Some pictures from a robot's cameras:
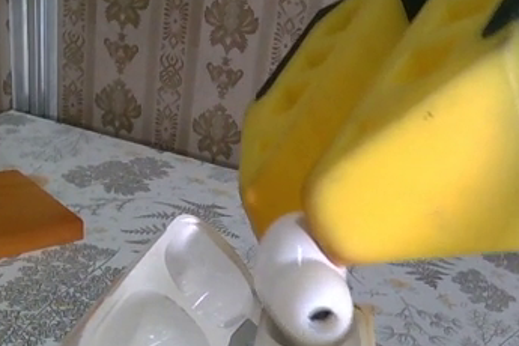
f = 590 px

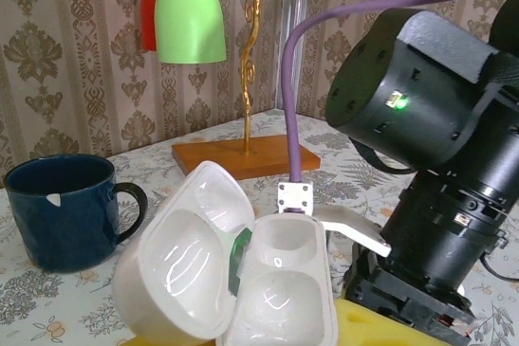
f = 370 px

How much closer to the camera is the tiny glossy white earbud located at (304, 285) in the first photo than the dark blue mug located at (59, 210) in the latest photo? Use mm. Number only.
222

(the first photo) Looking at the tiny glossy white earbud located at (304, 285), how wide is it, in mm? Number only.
12

